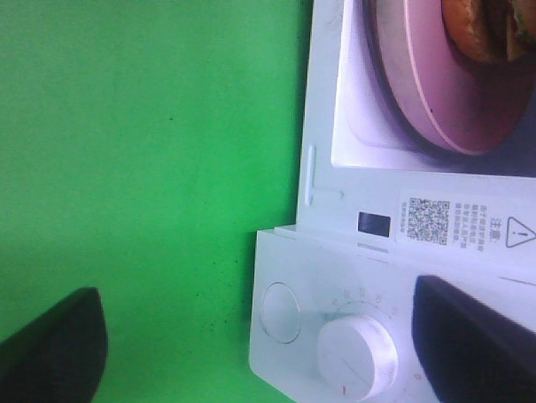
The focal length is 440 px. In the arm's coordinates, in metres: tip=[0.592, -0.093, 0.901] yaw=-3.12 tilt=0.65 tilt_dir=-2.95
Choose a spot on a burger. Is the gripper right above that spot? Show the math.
Burger: at (487, 32)
Going straight down, the gripper lands at: (81, 196)
Offset right in the image ≈ 0.263 m
Offset up in the image ≈ 0.093 m
Image right, in the arm's axes = (cos(yaw), sin(yaw)) = (cos(-3.12), sin(-3.12)) = (-1.000, -0.022)
Image up, in the arm's axes = (-sin(yaw), cos(yaw)) = (0.022, -1.000)
Move = offset right × image right + offset up × image up = 0.263 × (-1.000, -0.022) + 0.093 × (0.022, -1.000) = (-0.261, -0.099) m
New position = tip + move = (0.592, -0.093) + (-0.261, -0.099) = (0.331, -0.192) m
Length of the move = √((-0.261)² + (-0.099)²) = 0.279 m
Lined up (within 0.02 m)? 0.279 ≥ 0.02, so no
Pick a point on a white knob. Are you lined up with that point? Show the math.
White knob: at (357, 354)
Going straight down, the gripper lands at: (81, 196)
Offset right in the image ≈ 0.083 m
Offset up in the image ≈ -0.061 m
Image right, in the arm's axes = (cos(yaw), sin(yaw)) = (cos(-3.12), sin(-3.12)) = (-1.000, -0.022)
Image up, in the arm's axes = (-sin(yaw), cos(yaw)) = (0.022, -1.000)
Move = offset right × image right + offset up × image up = 0.083 × (-1.000, -0.022) + (-0.061) × (0.022, -1.000) = (-0.084, 0.059) m
New position = tip + move = (0.592, -0.093) + (-0.084, 0.059) = (0.508, -0.034) m
Length of the move = √((-0.084)² + 0.059²) = 0.103 m
Lined up (within 0.02 m)? 0.103 ≥ 0.02, so no
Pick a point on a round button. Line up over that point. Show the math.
Round button: at (280, 312)
Going straight down, the gripper lands at: (81, 196)
Offset right in the image ≈ 0.097 m
Offset up in the image ≈ -0.077 m
Image right, in the arm's axes = (cos(yaw), sin(yaw)) = (cos(-3.12), sin(-3.12)) = (-1.000, -0.022)
Image up, in the arm's axes = (-sin(yaw), cos(yaw)) = (0.022, -1.000)
Move = offset right × image right + offset up × image up = 0.097 × (-1.000, -0.022) + (-0.077) × (0.022, -1.000) = (-0.099, 0.075) m
New position = tip + move = (0.592, -0.093) + (-0.099, 0.075) = (0.493, -0.018) m
Length of the move = √((-0.099)² + 0.075²) = 0.124 m
Lined up before the move (within 0.02 m)? 0.124 ≥ 0.02, so no
